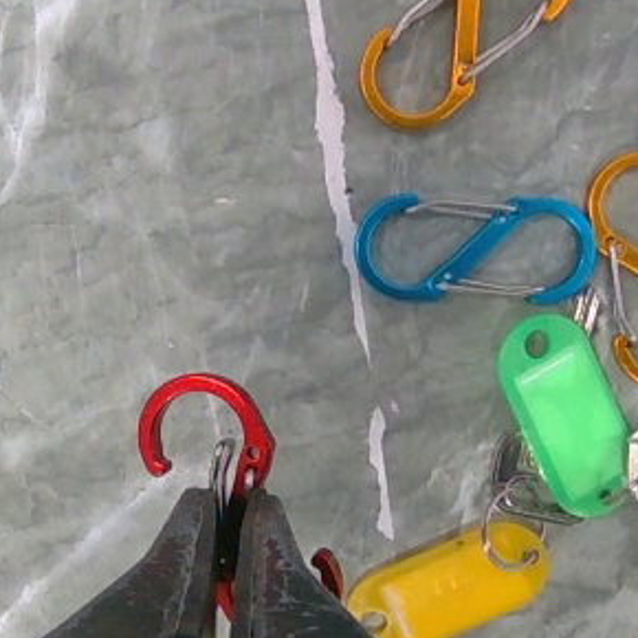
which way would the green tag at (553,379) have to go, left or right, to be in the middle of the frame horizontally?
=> left
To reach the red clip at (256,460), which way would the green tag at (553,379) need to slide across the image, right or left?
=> left
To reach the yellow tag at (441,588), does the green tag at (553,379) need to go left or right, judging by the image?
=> left
